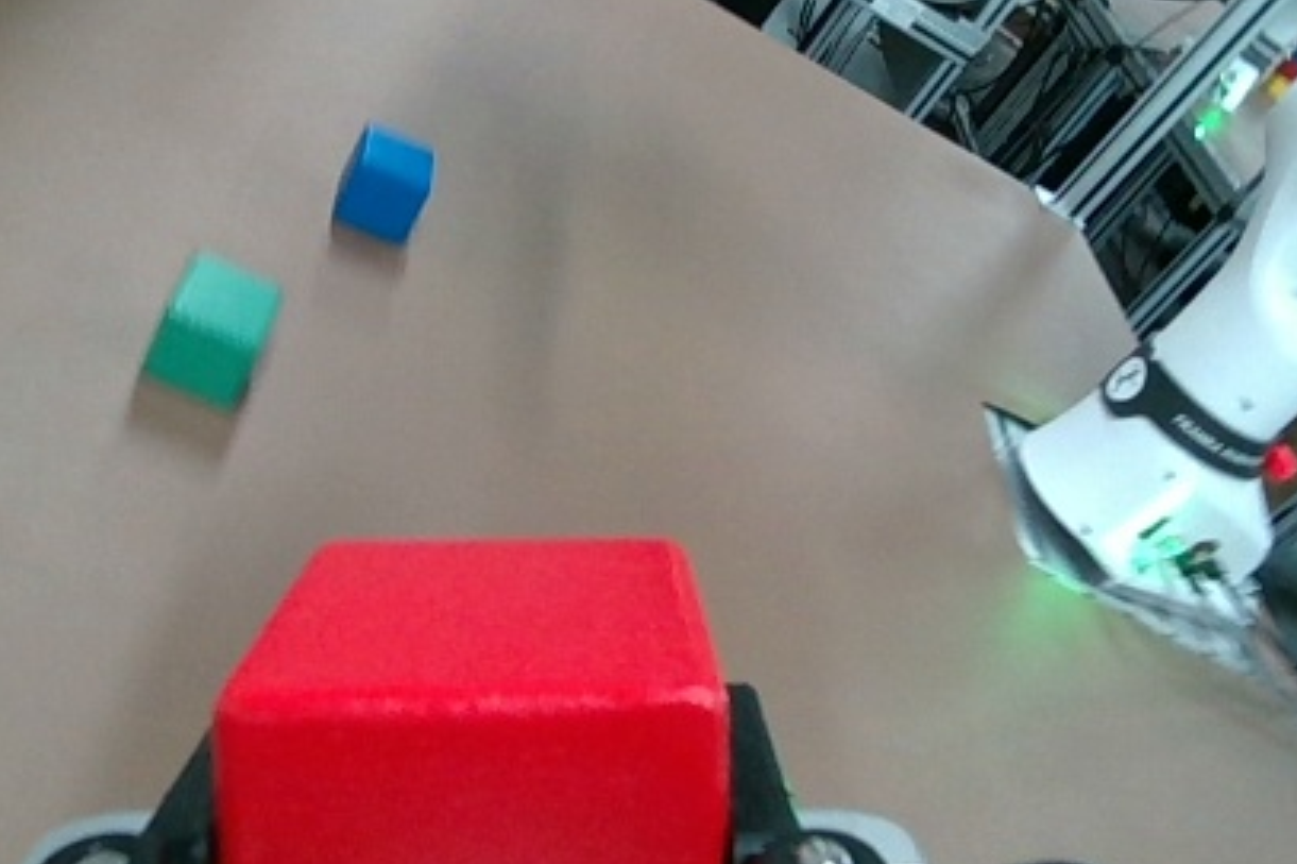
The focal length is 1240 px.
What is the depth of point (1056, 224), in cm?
163.0
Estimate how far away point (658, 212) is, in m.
1.071
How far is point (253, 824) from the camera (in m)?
0.116
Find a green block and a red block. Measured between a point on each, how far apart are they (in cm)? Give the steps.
Green block: pixel (215, 329), depth ≈ 62.3 cm
Red block: pixel (476, 731), depth ≈ 11.3 cm
Offset in the image plane ≈ 17.0 cm
Depth offset = 62.3 - 11.3 = 51.0 cm
Distance = √(offset in the image plane² + depth offset²) = √(17.0² + 51.0²) = 53.8 cm
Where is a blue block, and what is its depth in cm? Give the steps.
Location: (384, 189)
Opposite edges: (366, 233), (404, 139)
Size in pixels = √((404 - 366)² + (233 - 139)²) = 101 px
Physical size ≈ 6.8 cm
Distance = focal length × physical size / size in pixels = 1240 × 6.8 / 101 = 83.5 cm
